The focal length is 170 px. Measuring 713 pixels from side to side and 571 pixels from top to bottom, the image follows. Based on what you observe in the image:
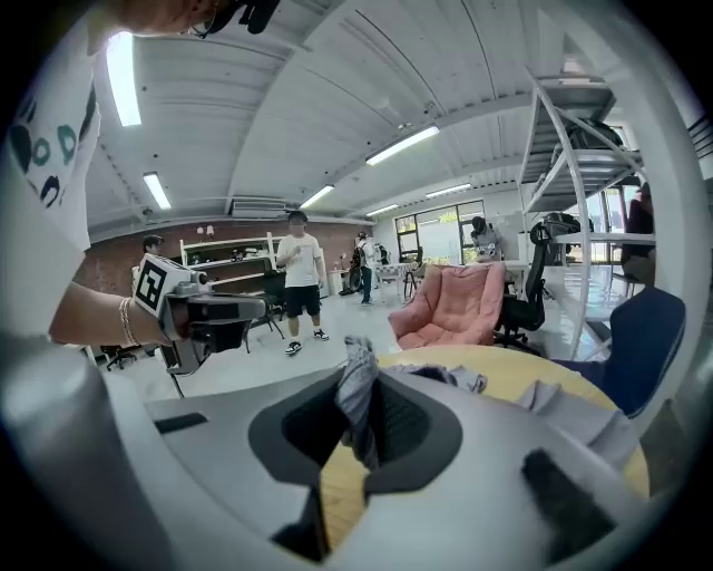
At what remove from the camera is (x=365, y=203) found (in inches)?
203.34

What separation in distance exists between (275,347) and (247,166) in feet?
10.006

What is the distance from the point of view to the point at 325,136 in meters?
2.013

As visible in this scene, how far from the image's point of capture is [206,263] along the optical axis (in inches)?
113.67

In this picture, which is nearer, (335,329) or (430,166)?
(335,329)

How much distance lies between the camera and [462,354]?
389 mm

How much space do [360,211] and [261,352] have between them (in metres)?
5.003

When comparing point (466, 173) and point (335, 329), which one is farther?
point (466, 173)

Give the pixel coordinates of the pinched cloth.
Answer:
(354,390)

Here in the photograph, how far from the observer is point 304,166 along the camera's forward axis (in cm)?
273.5

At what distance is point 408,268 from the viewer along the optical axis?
345.2cm

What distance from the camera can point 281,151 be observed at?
6.941 feet

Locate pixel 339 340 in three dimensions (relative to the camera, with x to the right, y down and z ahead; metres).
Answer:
(-0.287, 0.722, 2.192)

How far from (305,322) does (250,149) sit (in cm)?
308.3

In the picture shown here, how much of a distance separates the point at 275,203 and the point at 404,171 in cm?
331.4

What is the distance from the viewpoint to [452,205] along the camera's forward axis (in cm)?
463.8

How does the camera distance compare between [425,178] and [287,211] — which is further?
[287,211]

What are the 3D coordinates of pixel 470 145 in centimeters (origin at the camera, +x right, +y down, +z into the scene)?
(208.6, -268.4, 227.9)

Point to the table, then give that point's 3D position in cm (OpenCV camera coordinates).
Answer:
[495, 375], at (30.2, 19.8, 29.2)
